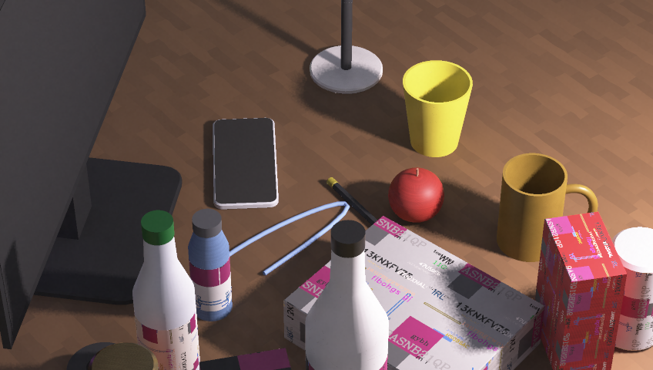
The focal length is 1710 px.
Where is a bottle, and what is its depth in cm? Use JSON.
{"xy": [210, 266], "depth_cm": 175.1}
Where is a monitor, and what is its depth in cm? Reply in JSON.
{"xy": [51, 152], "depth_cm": 170.7}
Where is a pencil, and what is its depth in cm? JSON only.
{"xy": [351, 200], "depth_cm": 193.3}
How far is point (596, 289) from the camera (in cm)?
166.0
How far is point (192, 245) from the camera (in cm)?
174.9
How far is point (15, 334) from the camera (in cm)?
165.3
